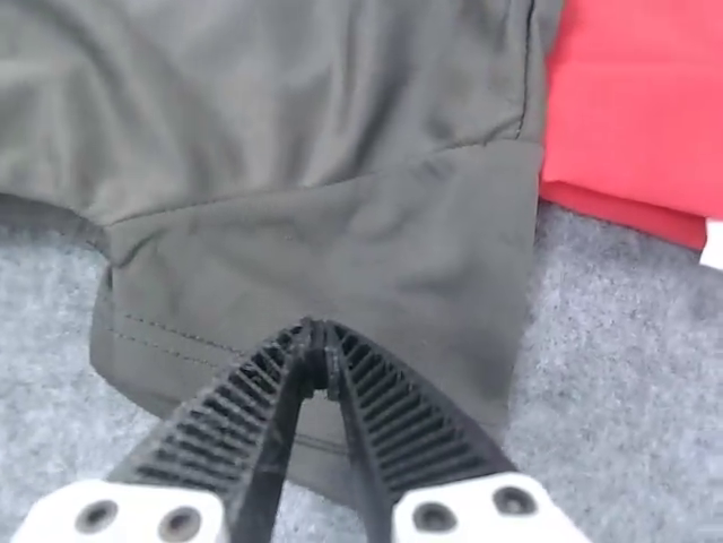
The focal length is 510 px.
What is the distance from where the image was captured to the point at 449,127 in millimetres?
183

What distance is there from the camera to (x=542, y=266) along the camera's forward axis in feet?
0.58

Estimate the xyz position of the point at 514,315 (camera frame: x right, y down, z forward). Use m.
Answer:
(0.053, 0.016, 0.171)

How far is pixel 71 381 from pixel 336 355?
0.09 metres

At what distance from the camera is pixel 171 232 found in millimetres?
163

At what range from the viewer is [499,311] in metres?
0.17

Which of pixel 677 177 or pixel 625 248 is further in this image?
pixel 625 248

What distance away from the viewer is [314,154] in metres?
0.17

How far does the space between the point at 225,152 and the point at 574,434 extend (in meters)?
0.15

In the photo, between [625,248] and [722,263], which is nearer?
[722,263]

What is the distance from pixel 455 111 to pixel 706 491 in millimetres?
152

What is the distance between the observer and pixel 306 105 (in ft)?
0.59

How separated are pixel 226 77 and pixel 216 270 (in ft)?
0.22

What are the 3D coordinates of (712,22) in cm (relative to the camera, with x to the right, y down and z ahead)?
(13.1, -8.9, 18.6)

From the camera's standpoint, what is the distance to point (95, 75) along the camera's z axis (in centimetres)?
17.2

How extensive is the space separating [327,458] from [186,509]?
85 millimetres

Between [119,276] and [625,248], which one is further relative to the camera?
[625,248]

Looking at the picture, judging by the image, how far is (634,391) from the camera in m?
0.17

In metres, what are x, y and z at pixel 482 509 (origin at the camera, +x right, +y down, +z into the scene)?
(0.018, 0.035, 0.074)

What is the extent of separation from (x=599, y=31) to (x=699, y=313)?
104 millimetres

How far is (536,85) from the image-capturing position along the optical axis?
0.16m
